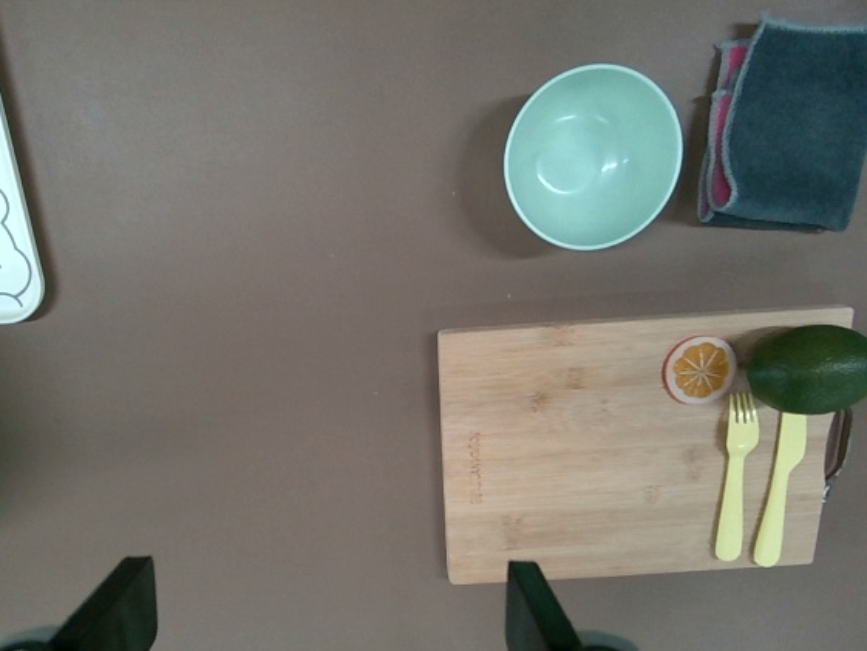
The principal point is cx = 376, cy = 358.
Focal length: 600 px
Provide the 3D position vector of the orange slice in the camera's frame, axes x right, y down, z forward, in m.

0.262, 0.007, 0.480

